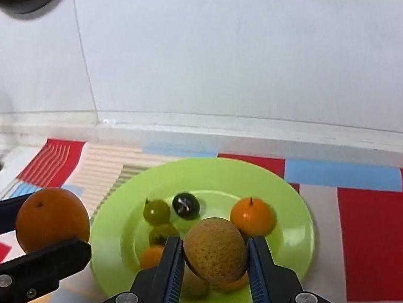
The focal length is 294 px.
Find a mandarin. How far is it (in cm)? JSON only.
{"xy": [253, 215], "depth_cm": 26.7}
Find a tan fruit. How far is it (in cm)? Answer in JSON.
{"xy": [215, 249], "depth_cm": 10.7}
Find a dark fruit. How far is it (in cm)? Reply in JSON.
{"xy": [185, 205], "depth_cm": 29.5}
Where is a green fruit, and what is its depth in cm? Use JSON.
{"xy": [156, 210], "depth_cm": 28.9}
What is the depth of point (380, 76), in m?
0.292
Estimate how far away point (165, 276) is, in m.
0.090
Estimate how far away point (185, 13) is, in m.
0.302
